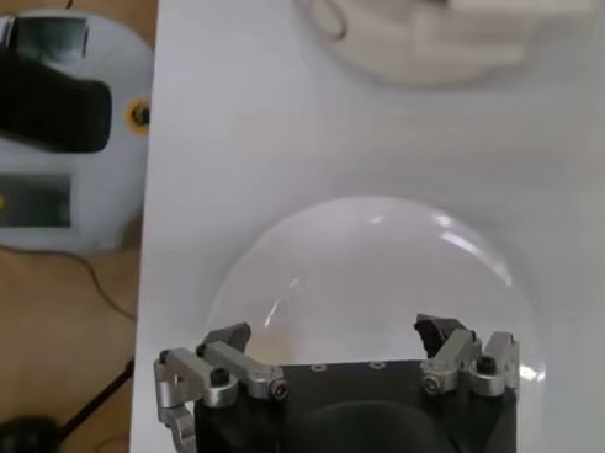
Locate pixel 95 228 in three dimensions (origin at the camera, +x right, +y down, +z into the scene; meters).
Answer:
(-0.468, 0.004, 0.933)

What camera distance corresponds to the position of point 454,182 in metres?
0.414

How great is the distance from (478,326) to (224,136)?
314 mm

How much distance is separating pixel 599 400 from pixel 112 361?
1136mm

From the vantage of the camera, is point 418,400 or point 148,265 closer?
point 418,400

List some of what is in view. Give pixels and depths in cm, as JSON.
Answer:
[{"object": "plate", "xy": [371, 260], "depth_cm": 39.4}]

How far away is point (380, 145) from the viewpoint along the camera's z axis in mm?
419

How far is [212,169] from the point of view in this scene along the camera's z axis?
1.353ft

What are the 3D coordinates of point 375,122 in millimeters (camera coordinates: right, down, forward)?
(76, -108, 423)

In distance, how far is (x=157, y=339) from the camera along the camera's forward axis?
0.388 metres

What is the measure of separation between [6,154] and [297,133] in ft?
2.711

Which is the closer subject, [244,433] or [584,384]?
[244,433]

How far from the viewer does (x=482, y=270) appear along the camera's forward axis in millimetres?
390

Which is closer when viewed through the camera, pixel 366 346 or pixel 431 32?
pixel 431 32

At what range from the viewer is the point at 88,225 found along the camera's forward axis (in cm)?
92.8

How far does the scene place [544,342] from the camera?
392 mm

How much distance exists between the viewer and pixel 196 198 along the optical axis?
0.407 metres

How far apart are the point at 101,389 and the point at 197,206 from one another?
0.979 meters
